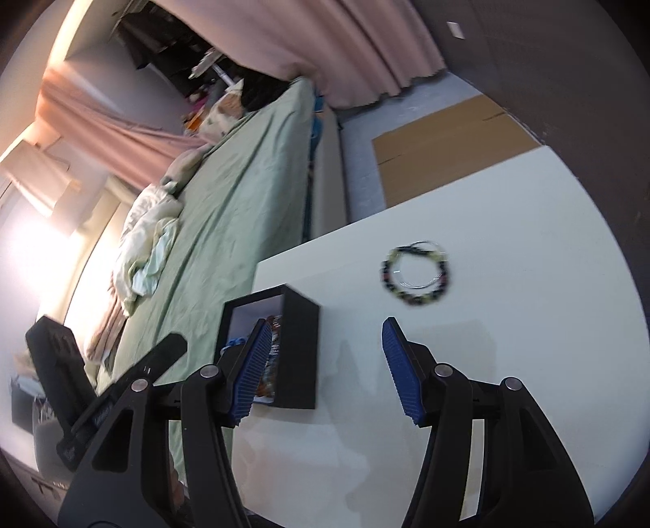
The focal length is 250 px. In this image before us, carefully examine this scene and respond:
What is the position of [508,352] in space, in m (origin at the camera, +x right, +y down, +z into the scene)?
(0.139, 0.070, 0.142)

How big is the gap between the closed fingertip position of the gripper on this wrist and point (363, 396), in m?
0.113

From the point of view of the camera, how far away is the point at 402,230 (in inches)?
10.30

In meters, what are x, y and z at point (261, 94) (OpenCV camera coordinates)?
(-0.357, -0.916, 1.130)

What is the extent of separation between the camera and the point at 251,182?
0.633 metres

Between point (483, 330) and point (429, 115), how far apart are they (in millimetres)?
1253

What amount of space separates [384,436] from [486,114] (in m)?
1.229

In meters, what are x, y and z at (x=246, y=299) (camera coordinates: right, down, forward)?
(-0.090, 0.045, 0.275)

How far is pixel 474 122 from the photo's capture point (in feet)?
2.755

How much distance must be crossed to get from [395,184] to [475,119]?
20.38 inches

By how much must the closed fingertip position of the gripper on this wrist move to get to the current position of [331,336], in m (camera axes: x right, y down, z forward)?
(0.005, 0.043, 0.121)

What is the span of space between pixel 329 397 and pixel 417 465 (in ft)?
0.356

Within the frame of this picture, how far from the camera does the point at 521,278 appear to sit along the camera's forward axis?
0.522ft

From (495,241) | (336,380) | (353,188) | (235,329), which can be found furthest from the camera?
(353,188)

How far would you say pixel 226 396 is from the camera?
69 millimetres

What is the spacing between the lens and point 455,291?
19.5 centimetres

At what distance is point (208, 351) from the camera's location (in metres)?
0.367

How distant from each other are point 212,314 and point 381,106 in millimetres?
1544

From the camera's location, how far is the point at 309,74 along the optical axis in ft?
3.911

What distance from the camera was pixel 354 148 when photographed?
1.281 meters

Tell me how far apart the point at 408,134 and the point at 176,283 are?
1165mm

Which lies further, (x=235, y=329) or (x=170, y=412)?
(x=235, y=329)

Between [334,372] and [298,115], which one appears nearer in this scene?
[334,372]

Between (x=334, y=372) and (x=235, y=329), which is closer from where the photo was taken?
(x=334, y=372)

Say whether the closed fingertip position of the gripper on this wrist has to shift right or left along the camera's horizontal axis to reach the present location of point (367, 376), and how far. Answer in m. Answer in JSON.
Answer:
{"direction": "right", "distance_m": 0.036}

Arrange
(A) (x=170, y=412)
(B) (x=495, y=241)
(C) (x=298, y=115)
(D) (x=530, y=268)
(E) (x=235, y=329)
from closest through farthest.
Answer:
(A) (x=170, y=412), (D) (x=530, y=268), (B) (x=495, y=241), (E) (x=235, y=329), (C) (x=298, y=115)

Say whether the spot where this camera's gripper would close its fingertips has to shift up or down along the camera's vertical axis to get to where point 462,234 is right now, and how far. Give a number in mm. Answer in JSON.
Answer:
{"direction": "up", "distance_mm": 61}
